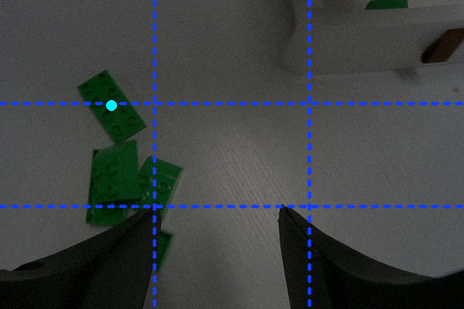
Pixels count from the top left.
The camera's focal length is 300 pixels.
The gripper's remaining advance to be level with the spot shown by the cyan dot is 14.0 centimetres.
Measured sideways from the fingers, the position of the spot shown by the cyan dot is 10.2 centimetres left.
